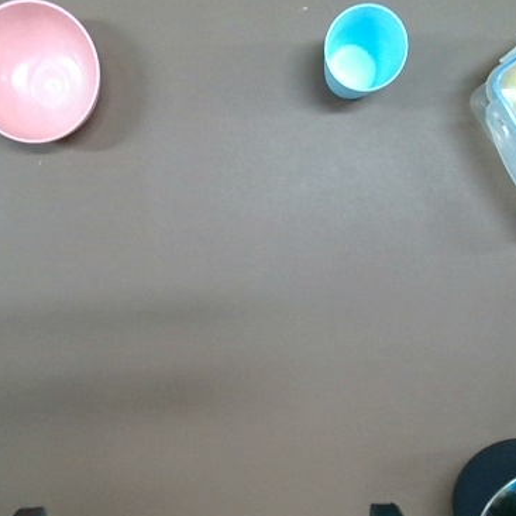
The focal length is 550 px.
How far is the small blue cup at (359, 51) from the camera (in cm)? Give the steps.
Actual span: about 8.0 cm
Edges: (324, 51), (406, 51)
Span in the image = 406 - 324 = 82 px
Depth = focal length * actual span / span in the image = 550 * 8.0 / 82 = 53.7 cm
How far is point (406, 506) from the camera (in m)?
0.655
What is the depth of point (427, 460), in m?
0.645
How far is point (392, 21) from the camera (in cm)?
49.4
